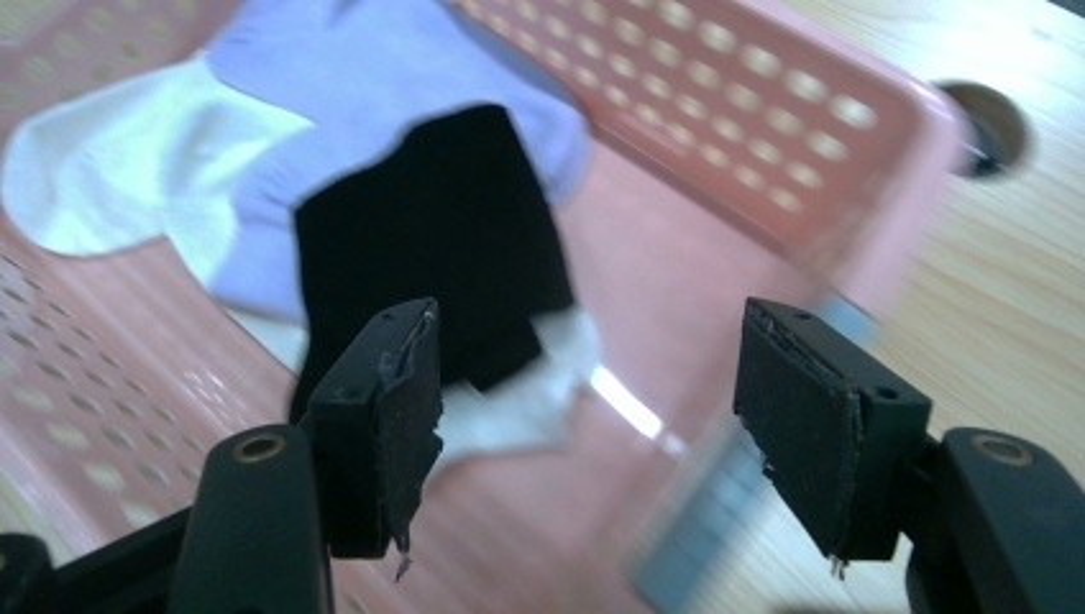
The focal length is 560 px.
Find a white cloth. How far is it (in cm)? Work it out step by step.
Position in the image: (113, 167)
Endpoints: (90, 254), (201, 61)
Size in pixels = sqrt((201 - 90)^2 + (254 - 61)^2) = 223 px
Physical size: about 9.8 cm
Distance from the camera = focal length * physical size / size in pixels = 560 * 9.8 / 223 = 24.6 cm
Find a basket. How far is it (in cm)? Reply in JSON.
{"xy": [771, 116], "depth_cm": 17.6}
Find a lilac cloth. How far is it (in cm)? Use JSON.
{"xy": [372, 78], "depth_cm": 23.8}
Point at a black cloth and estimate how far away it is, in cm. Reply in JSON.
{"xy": [426, 244], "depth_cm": 18.7}
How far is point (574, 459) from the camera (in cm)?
19.3
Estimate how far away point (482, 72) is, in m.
0.24
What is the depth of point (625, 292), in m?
0.21
